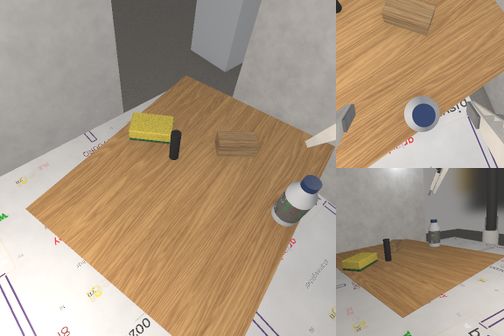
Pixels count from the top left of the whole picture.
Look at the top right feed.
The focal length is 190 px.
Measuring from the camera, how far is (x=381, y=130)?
0.356m

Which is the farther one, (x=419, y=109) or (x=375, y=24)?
(x=375, y=24)

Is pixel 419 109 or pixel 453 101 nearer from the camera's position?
pixel 419 109

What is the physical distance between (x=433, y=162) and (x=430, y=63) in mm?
186

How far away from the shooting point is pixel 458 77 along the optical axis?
374 mm

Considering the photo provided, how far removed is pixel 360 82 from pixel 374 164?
6.04 inches

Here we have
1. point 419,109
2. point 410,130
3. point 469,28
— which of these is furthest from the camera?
point 469,28

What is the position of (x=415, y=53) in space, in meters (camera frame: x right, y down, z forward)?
(-0.009, -0.060, 0.374)

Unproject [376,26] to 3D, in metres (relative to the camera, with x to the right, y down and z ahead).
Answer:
(-0.086, -0.114, 0.375)

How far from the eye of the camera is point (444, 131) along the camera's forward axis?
1.191 ft

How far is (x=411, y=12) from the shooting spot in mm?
342

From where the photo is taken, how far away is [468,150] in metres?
0.362

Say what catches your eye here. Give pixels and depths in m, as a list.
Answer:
- block (409, 14): 0.342 m
- bottle (421, 113): 0.246 m

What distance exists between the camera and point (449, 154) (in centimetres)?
35.9

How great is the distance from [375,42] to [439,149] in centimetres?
23.9

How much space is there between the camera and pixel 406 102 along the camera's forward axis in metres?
0.364

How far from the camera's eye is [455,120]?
14.42 inches

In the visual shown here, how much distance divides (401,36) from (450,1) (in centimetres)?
12.2
